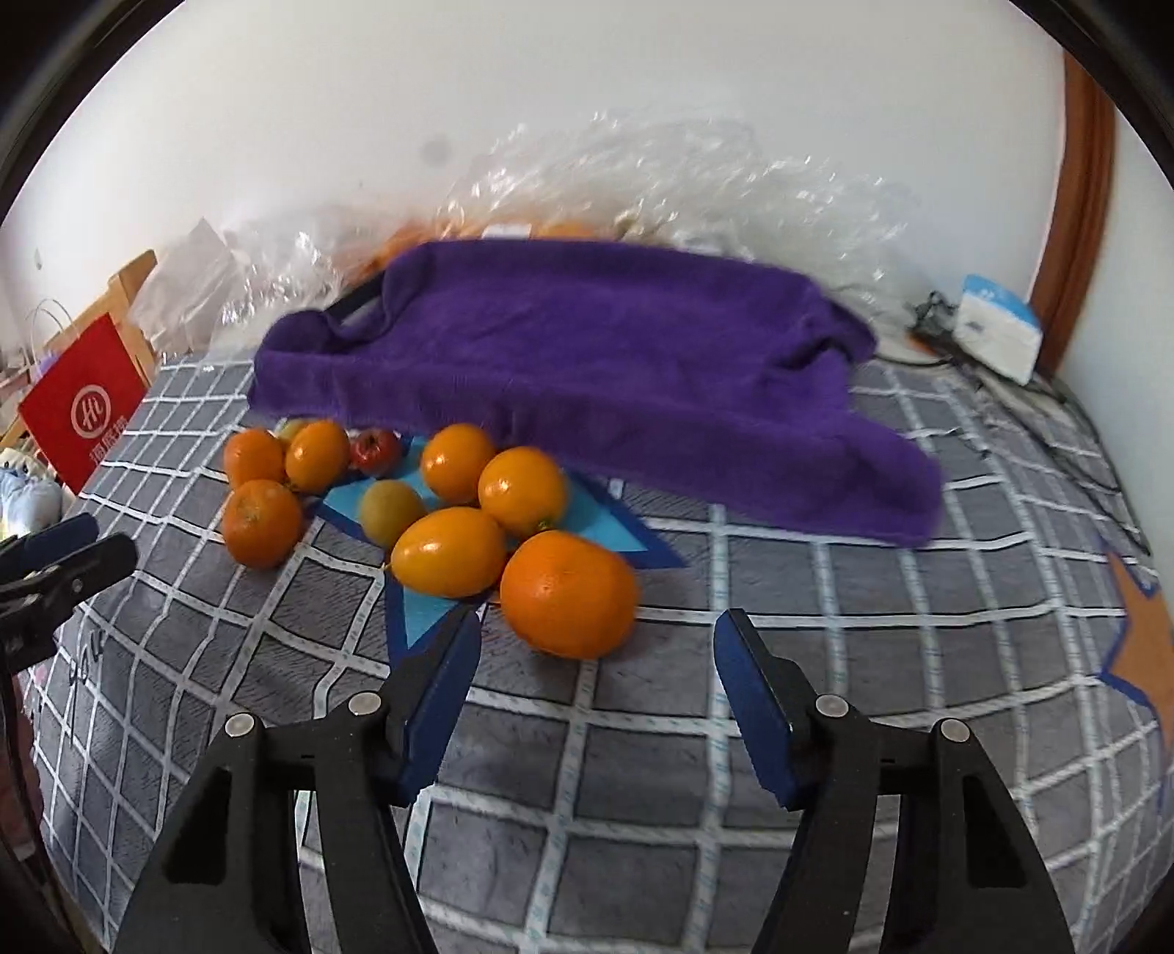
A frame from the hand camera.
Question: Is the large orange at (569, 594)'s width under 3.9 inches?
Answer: Yep

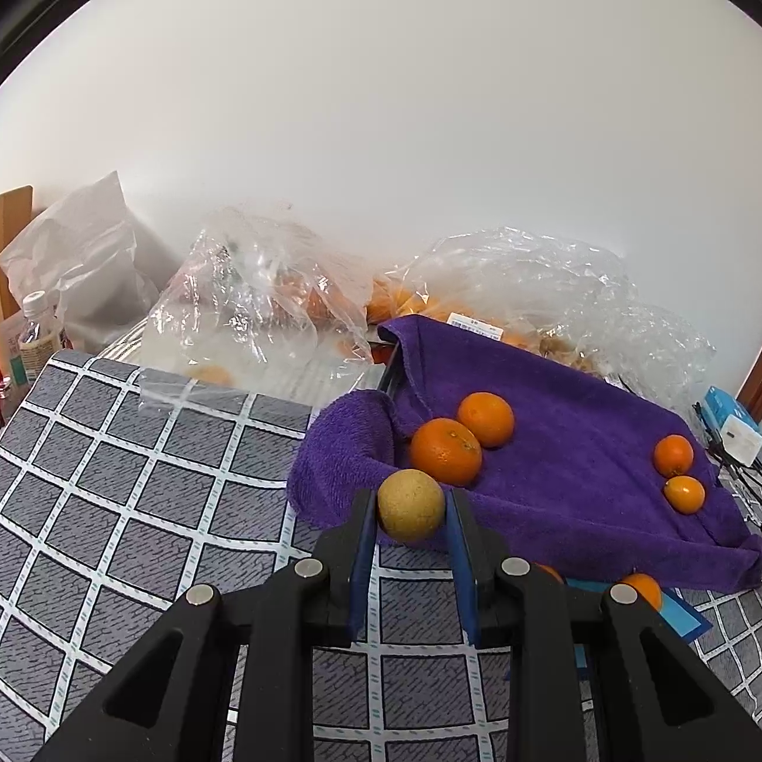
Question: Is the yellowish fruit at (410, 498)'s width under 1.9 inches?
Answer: Yep

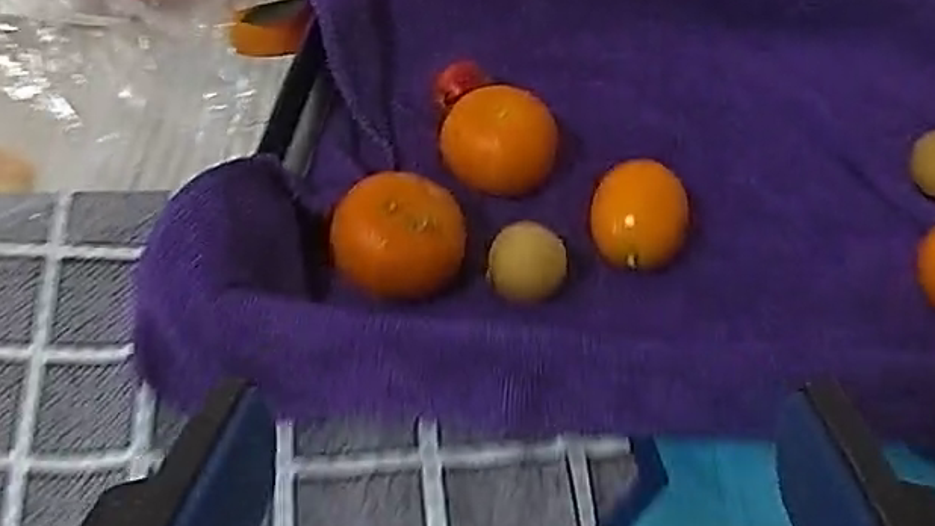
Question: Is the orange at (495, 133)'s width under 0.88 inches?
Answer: Nope

